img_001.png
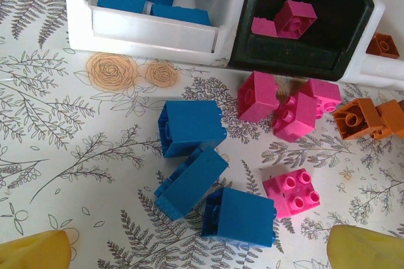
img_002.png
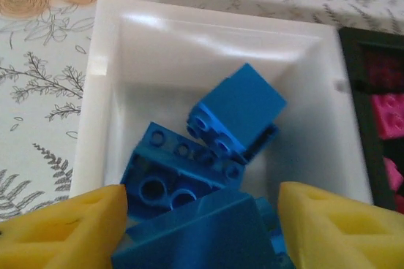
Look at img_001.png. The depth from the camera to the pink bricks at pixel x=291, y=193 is twenty centimetres.
